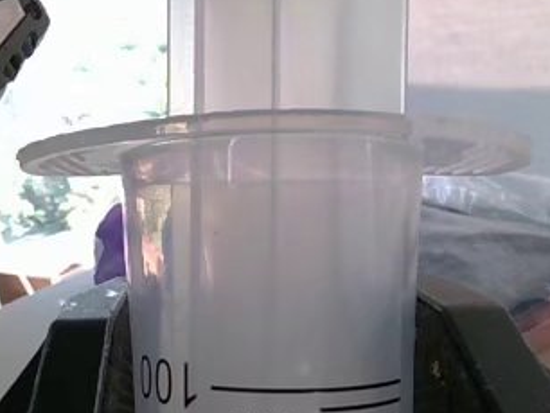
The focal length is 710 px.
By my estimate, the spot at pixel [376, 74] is 8.7 cm from the camera.
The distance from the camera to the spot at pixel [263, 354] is 7.4 cm.
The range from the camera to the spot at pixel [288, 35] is 8.5 cm.
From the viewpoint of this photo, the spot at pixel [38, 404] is 6.6 cm away.
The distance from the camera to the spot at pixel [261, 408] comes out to 7.4 cm.
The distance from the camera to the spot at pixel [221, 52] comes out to 8.4 cm.
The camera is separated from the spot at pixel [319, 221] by 7.7 cm.
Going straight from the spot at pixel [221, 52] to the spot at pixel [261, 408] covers 4.1 cm.
